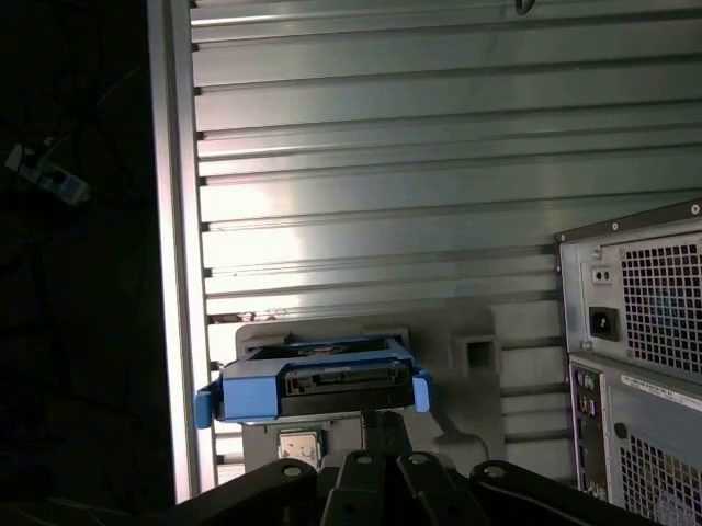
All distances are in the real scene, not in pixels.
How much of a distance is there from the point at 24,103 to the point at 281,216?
1.270 metres

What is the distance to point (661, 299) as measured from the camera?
0.874 ft

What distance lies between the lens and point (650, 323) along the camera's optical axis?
278 millimetres

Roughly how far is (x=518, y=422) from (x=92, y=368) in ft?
3.934

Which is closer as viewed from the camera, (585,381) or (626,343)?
(626,343)

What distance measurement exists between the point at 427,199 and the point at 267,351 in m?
0.184

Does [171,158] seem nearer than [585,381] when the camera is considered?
No

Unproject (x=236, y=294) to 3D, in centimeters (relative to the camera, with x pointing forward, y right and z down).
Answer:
(37.3, -9.9, 2.2)

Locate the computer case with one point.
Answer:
[636, 285]

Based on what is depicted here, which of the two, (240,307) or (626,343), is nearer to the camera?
(626,343)

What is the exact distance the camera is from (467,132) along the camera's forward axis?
14.81 inches

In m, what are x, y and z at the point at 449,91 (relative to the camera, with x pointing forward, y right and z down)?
(0.377, 0.086, -0.155)

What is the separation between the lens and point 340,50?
379mm

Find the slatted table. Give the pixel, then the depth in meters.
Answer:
(373,144), 0.376 meters

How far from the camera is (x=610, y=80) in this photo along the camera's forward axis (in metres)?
0.378

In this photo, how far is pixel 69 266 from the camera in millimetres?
1197

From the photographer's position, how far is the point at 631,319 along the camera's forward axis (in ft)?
0.971

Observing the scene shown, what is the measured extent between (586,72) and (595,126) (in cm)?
4.8

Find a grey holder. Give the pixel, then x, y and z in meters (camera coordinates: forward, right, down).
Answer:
(474, 353), at (0.349, 0.099, 0.068)

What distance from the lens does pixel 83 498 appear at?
3.902 feet
